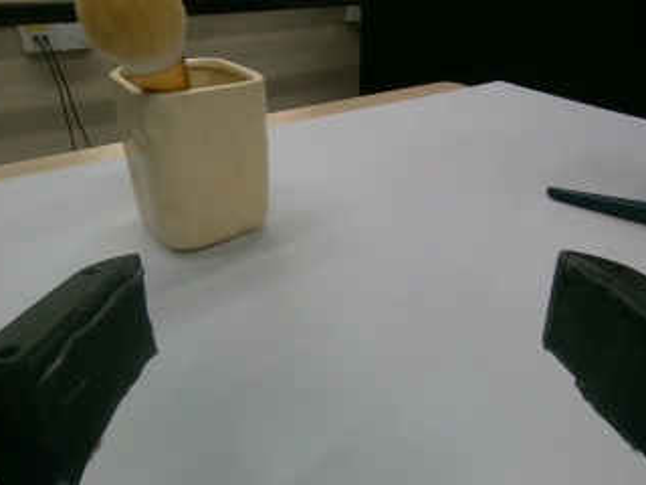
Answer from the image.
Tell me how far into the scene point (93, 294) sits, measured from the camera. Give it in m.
Somewhere near 0.074m.
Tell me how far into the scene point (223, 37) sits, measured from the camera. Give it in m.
Somewhere near 1.522m.
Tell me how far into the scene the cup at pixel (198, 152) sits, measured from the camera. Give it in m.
Somewhere near 0.260m.
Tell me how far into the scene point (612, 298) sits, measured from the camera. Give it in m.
Somewhere near 0.077m.
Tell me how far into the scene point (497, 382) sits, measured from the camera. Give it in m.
Somewhere near 0.220m.
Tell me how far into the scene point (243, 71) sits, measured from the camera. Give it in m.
Somewhere near 0.287m.
